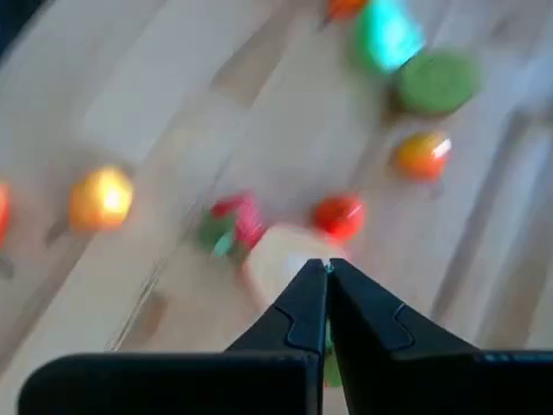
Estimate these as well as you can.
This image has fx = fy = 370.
Is distance camera to the spot at pixel (408, 337) smaller than 3.9 cm? Answer yes or no. -> no
distance camera the yellow-orange fruit @ (101, 197) -> ~19.5 cm
I need to know which is nearer the camera, the spot at pixel (227, 66) or the spot at pixel (1, 297). -> the spot at pixel (1, 297)
What's the extra depth of the spot at pixel (498, 213) beyond the spot at pixel (110, 134)? -> ~5.8 cm
Estimate the distance that separates the spot at pixel (110, 134) and the spot at pixel (506, 179). -> ~28.8 cm
Is the spot at pixel (58, 251) or is the spot at pixel (506, 179) the farther one from the camera? -> the spot at pixel (506, 179)
Can you estimate how far the yellow-orange fruit @ (101, 197) is from the spot at pixel (227, 66)? -> ~11.4 cm
